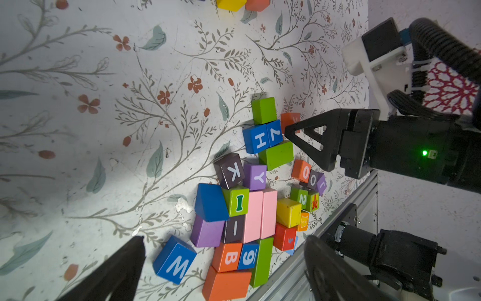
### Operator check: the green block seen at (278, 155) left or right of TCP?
Right.

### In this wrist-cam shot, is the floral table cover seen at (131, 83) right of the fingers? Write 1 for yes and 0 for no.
0

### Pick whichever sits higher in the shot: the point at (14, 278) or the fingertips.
The fingertips.

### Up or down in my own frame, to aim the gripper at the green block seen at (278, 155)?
Down.

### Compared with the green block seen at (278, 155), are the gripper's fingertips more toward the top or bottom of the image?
Bottom.

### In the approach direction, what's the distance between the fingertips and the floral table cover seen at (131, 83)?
3.7 inches.

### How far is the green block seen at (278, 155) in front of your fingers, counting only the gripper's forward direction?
6.0 inches.

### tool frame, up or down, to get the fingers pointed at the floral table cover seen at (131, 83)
Up.

